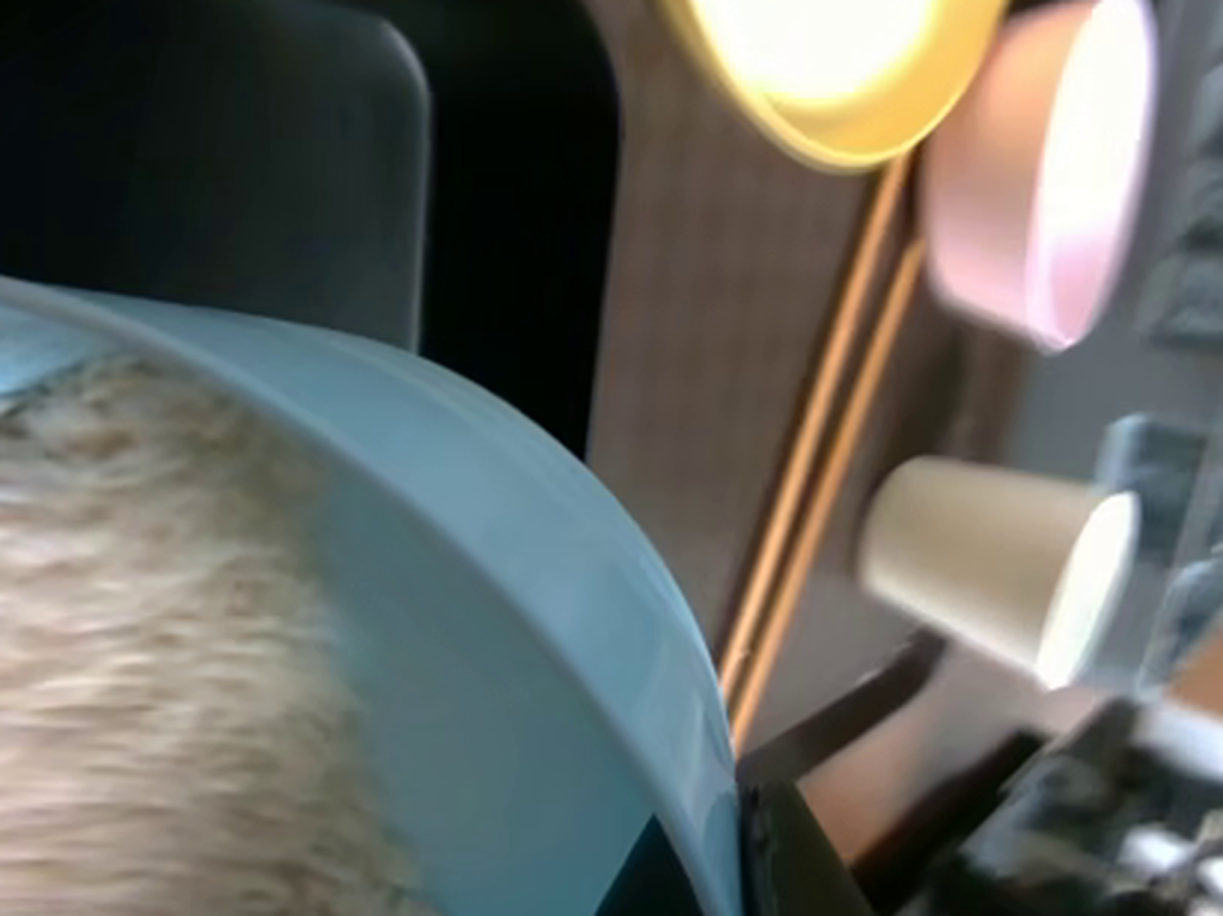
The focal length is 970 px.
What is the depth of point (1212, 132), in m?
0.40
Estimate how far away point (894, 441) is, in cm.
38.1
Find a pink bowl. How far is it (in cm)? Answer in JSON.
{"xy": [1039, 147], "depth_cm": 29.0}
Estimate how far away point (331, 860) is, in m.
0.14
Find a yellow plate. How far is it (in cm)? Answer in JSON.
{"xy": [840, 37], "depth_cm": 27.6}
